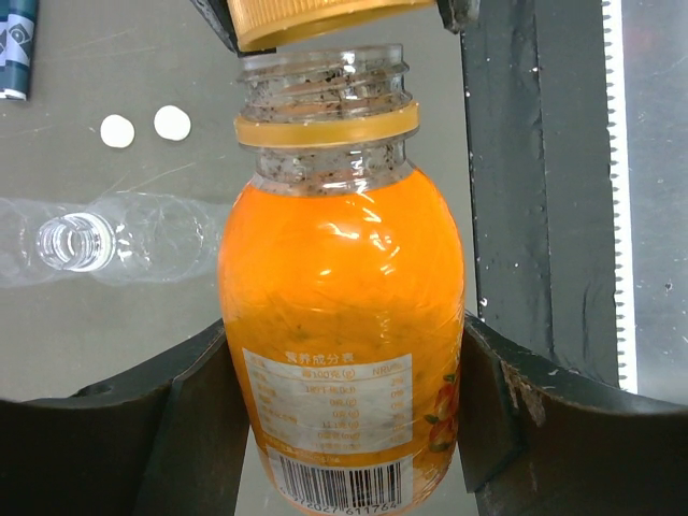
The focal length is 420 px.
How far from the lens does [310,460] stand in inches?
3.88

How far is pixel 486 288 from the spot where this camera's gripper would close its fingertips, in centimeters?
26.0

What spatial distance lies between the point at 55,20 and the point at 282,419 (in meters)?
0.523

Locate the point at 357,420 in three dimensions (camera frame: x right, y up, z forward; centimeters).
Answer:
(0.2, -3.5, 9.1)

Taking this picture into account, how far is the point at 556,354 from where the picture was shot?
1.209 ft

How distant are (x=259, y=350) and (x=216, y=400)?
0.020m

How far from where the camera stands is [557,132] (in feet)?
1.168

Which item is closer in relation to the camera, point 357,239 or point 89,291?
point 357,239

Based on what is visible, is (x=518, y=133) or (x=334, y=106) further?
(x=518, y=133)

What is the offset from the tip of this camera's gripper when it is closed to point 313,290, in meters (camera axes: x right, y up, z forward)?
(-0.008, 0.013, -0.069)

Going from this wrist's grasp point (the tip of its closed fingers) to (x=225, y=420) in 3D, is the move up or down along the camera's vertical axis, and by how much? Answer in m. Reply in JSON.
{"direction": "down", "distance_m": 0.021}

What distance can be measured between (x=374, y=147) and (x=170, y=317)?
40.7 centimetres

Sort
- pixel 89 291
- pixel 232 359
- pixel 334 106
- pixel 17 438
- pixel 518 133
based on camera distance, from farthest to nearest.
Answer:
pixel 89 291 → pixel 518 133 → pixel 232 359 → pixel 334 106 → pixel 17 438

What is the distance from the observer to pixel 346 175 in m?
0.081

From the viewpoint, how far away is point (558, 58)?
35.2 centimetres

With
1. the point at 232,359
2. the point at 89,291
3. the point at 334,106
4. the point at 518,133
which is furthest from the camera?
the point at 89,291

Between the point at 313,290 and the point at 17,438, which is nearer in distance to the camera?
the point at 17,438

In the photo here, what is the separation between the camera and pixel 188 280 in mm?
425

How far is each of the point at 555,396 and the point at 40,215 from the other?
351mm

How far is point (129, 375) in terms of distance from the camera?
0.278ft

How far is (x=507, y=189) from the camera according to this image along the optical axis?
1.207ft

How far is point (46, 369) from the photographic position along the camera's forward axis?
460mm

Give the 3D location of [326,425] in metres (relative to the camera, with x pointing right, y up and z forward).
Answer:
(-0.005, -0.037, 0.092)

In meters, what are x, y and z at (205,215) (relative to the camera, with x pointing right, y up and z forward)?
(-0.108, 0.032, 0.314)

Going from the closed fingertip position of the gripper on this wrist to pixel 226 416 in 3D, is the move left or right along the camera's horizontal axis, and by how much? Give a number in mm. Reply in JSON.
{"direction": "left", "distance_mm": 32}

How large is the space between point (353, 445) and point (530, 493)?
38mm

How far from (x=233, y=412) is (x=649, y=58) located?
416 mm
